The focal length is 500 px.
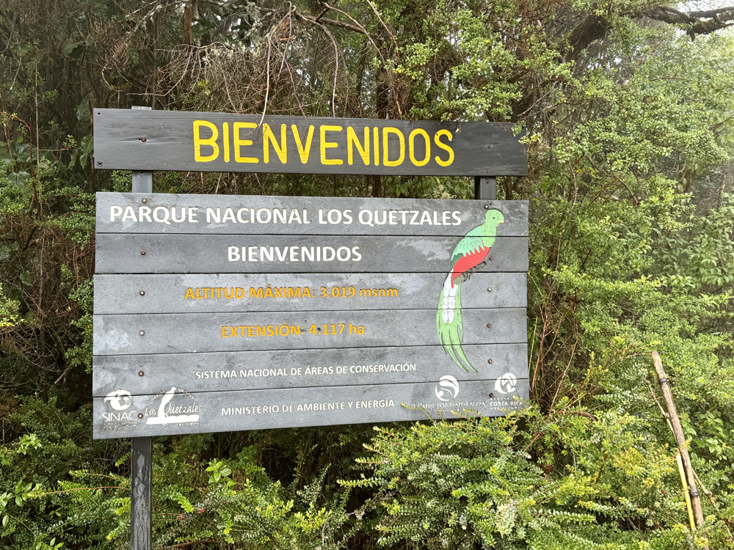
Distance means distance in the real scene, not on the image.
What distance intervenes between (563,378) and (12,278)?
407cm

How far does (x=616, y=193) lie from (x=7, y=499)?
176 inches

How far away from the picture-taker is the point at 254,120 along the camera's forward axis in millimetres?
2723

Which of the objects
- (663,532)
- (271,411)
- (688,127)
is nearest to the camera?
(663,532)

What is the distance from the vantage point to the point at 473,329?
2.87 metres

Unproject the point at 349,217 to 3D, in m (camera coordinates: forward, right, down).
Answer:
(2.79, -0.10, -0.32)

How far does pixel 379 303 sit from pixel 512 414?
3.02 feet

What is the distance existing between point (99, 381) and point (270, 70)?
2.03m

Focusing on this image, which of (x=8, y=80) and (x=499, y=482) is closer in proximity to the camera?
(x=499, y=482)

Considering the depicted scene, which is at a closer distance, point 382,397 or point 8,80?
point 382,397

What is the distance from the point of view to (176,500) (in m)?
2.71

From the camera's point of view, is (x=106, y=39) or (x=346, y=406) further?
(x=106, y=39)

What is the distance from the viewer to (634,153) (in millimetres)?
3090

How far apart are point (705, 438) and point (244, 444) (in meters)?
3.04

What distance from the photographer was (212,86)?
3150mm

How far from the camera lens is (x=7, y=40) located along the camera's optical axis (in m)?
4.28

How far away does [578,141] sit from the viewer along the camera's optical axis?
338 centimetres

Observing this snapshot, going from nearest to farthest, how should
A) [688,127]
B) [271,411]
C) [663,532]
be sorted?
1. [663,532]
2. [271,411]
3. [688,127]

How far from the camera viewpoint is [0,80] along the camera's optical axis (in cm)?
422

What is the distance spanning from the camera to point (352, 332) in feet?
9.04

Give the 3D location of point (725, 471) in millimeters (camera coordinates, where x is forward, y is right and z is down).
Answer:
(2926, 2098, 1149)

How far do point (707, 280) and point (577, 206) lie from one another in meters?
1.63

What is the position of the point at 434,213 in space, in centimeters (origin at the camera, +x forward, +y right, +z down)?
(286, 38, -35)
